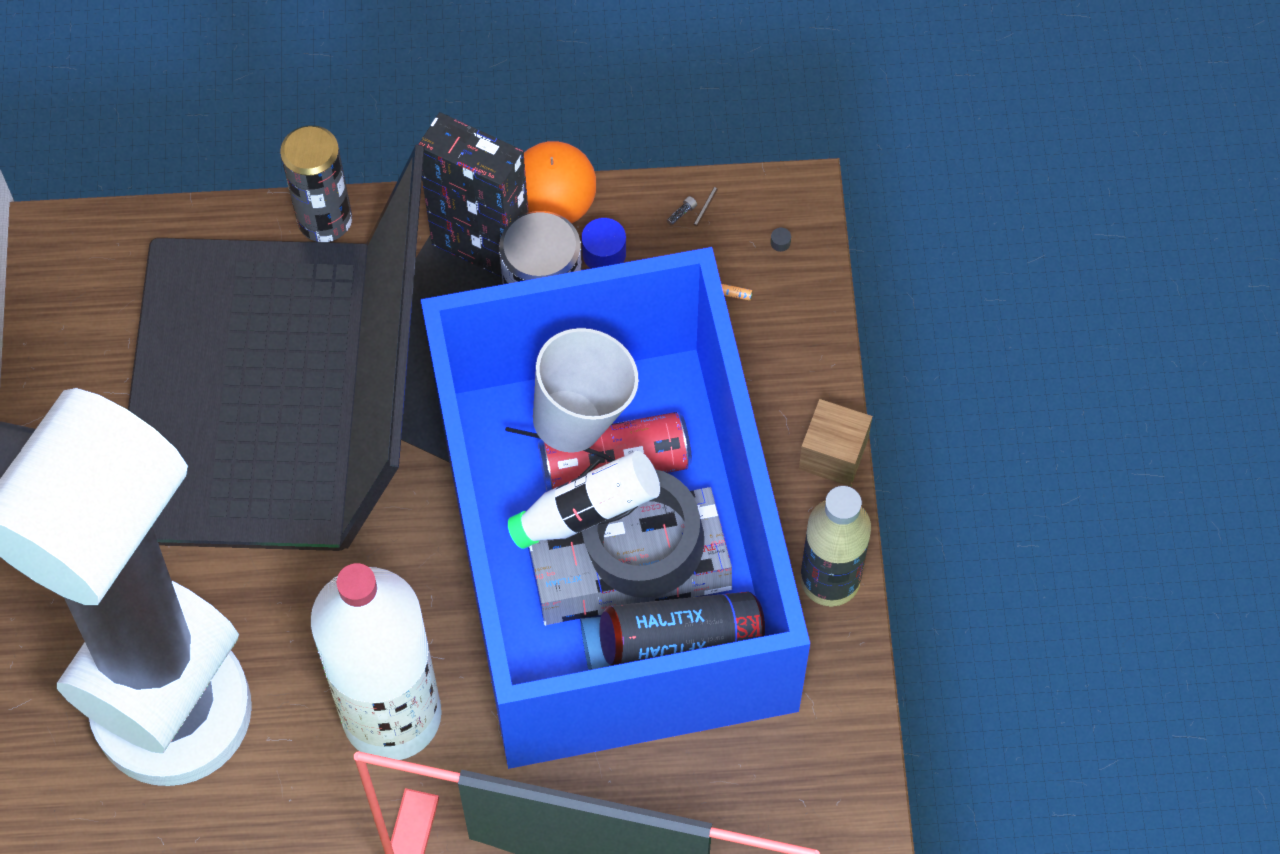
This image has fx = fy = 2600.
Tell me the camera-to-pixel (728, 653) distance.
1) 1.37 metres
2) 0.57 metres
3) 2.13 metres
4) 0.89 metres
3
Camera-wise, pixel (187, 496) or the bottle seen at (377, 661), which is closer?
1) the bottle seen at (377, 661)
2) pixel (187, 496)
1
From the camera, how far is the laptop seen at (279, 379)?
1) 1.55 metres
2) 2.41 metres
2
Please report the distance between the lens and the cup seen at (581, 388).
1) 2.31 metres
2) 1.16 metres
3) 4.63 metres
1
